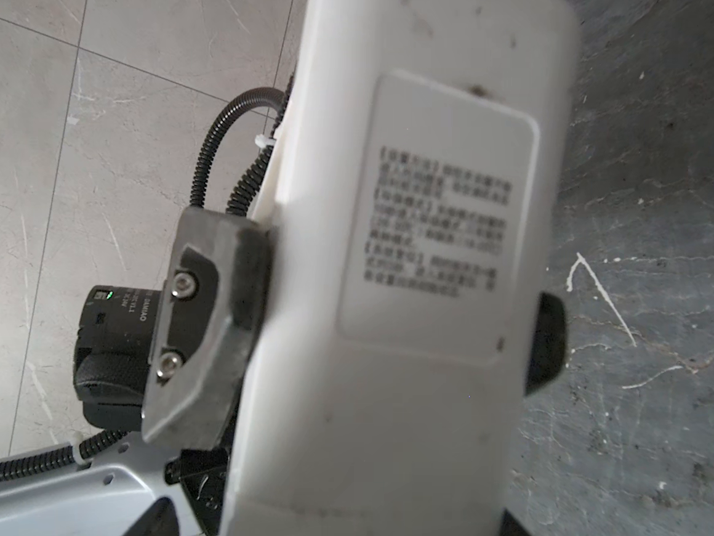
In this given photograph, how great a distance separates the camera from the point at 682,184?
9.60 inches

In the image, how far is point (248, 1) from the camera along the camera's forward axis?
58.4cm

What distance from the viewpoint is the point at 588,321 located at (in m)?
0.276

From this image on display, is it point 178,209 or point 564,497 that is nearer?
point 564,497

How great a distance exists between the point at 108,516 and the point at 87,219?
42.5 centimetres

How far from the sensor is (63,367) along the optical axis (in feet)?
1.830

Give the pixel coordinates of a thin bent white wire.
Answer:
(610, 300)

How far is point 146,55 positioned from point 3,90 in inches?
6.98

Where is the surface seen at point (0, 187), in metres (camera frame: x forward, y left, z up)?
(0.504, 0.460, 0.097)

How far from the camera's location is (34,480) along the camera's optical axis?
0.245m

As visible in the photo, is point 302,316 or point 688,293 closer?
point 302,316

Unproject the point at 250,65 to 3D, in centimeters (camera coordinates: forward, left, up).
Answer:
(59.6, 15.7, 27.3)

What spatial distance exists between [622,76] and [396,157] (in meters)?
0.303

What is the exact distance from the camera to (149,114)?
21.91 inches

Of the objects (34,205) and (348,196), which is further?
(34,205)

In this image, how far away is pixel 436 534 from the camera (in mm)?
70

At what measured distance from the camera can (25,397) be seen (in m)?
0.545

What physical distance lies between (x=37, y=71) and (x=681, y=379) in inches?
27.50
